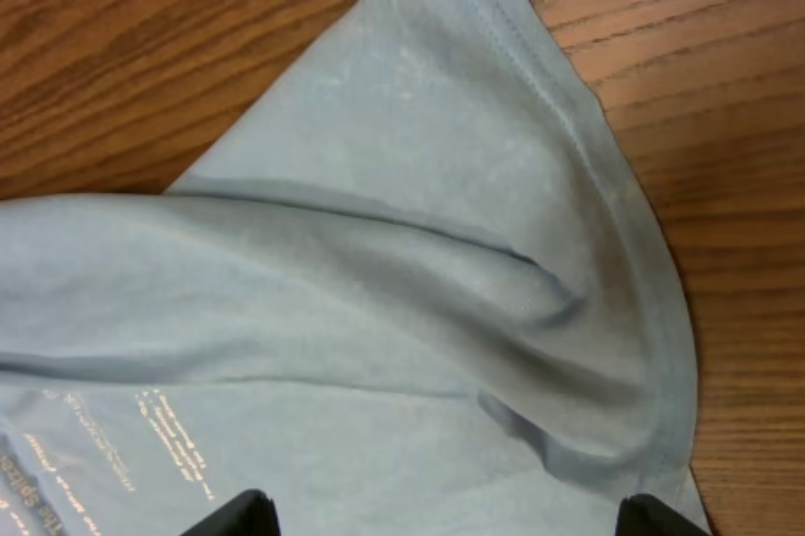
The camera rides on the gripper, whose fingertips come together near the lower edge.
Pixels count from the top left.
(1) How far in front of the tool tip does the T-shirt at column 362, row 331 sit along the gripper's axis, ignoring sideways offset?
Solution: approximately 15.9 centimeters
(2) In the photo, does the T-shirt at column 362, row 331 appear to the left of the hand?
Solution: yes
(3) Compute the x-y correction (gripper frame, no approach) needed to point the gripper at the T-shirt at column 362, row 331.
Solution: 3.8 centimeters to the left, 4.3 centimeters down
